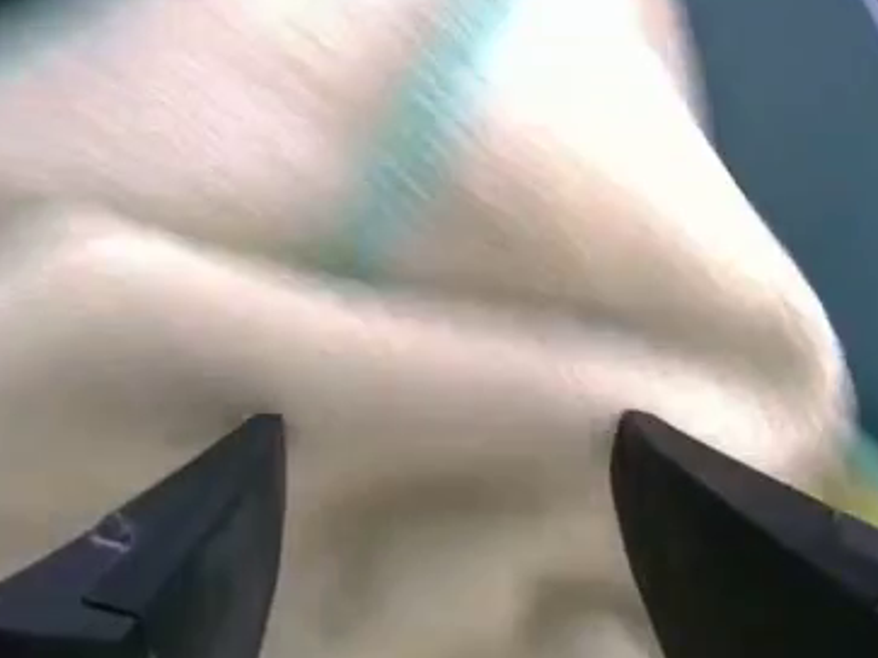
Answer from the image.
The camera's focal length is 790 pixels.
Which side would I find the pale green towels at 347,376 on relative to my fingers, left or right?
left
